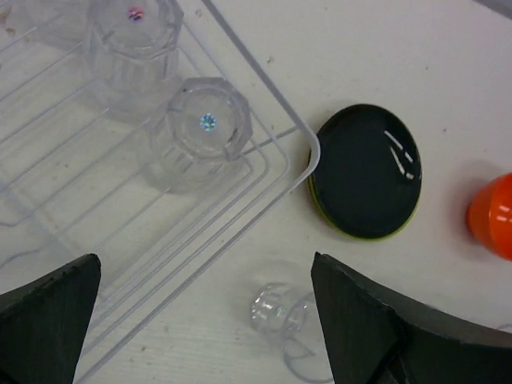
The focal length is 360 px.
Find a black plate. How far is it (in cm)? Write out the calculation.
Pixel: (365, 183)
Opposite edges: (354, 235), (380, 107)
Span in pixels = sqrt((380 - 354)^2 + (235 - 107)^2) = 131 px
Real span: about 14.7 cm
Distance from the camera = focal length * real span / span in pixels = 360 * 14.7 / 131 = 40.4 cm
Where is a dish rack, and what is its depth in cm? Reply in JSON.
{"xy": [33, 183], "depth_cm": 32.8}
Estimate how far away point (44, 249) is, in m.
0.33
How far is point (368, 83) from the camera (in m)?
0.43
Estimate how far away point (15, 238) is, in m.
0.32
